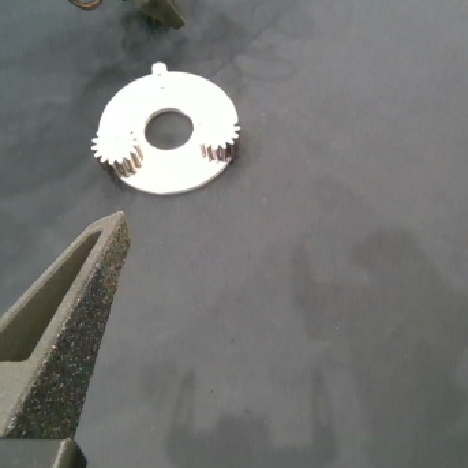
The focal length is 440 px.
the disc near (x=168, y=133), width
[a] 78 mm
[b] 138 mm
[c] 243 mm
Answer: b
